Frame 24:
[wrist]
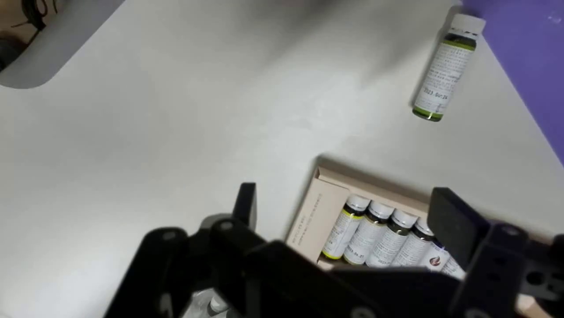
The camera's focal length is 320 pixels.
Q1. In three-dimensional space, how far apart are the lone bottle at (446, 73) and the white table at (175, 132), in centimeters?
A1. 24.0

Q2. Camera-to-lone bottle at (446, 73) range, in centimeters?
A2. 24.4

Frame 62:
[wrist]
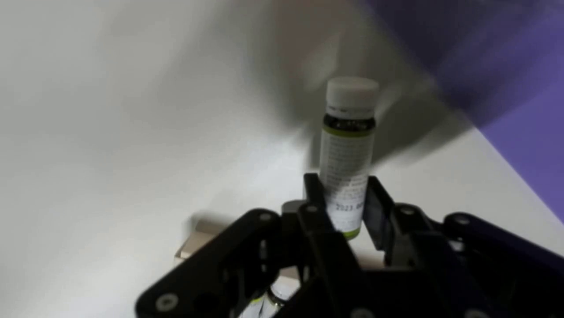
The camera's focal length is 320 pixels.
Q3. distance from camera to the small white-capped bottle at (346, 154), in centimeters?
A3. 14.4

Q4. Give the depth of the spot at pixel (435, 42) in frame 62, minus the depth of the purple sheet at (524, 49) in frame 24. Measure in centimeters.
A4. -9.9

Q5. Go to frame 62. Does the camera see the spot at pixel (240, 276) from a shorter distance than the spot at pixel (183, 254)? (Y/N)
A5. Y

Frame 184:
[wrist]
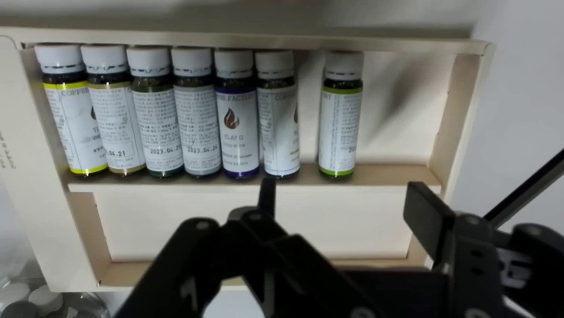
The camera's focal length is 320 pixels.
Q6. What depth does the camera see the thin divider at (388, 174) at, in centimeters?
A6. 22.3

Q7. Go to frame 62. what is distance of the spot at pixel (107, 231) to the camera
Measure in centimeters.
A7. 22.8

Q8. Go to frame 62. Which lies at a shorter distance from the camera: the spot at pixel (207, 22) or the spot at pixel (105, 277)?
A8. spot at pixel (207, 22)

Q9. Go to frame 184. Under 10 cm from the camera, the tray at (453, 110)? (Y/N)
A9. N

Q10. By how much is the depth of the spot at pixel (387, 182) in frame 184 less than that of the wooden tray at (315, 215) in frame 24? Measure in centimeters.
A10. 8.5

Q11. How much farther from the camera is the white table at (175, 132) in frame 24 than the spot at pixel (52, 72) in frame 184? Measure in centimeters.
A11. 13.6

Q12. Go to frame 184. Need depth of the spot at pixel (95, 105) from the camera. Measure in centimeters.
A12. 18.7

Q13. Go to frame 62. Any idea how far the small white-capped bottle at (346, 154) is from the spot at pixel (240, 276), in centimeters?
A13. 7.2

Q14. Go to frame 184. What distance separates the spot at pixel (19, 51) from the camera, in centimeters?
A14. 16.7

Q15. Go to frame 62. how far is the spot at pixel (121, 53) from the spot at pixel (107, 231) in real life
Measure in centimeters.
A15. 12.8

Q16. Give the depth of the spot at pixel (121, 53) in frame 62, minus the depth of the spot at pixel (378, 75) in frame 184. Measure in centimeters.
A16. -3.2

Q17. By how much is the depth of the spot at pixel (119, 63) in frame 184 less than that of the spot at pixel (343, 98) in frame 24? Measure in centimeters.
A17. 10.5

